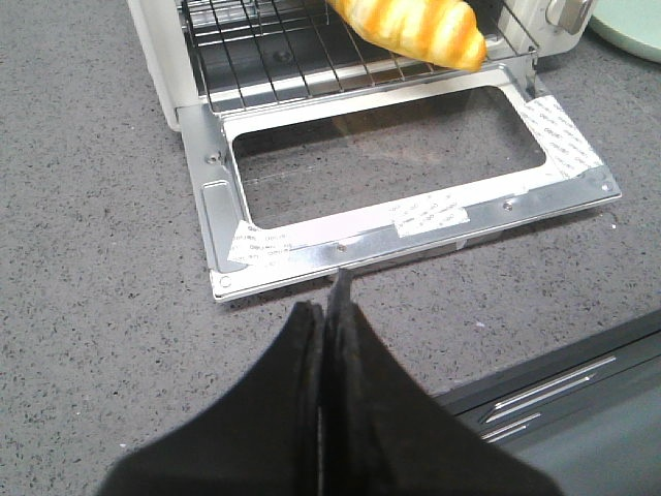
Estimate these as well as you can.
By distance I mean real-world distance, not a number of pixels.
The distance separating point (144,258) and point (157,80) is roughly 12.3 cm.
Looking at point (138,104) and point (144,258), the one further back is point (138,104).
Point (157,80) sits 34.8 cm from the camera.
